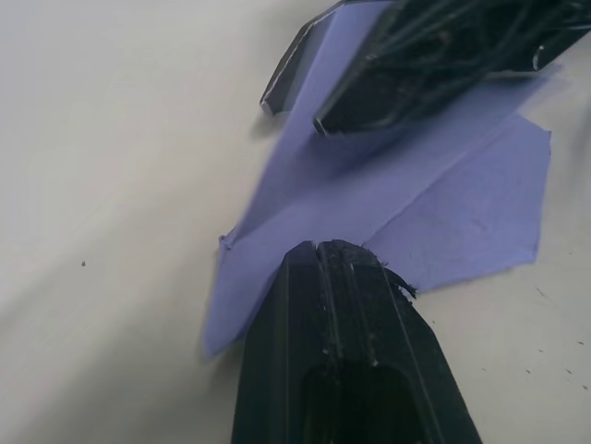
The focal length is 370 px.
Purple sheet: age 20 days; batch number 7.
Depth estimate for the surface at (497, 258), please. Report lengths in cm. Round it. 10
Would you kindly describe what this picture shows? Dark gripper fingers are at a folded purple sheet that looks like paper, resting on a pale surface with a few small dark specks.
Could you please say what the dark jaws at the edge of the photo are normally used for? Gripping and holding objects
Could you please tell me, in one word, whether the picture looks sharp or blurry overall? Blurry
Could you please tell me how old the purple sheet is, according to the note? The purple sheet is 20 days old.
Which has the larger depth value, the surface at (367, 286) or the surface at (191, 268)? surface at (191, 268)
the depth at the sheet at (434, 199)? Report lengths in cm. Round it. 11
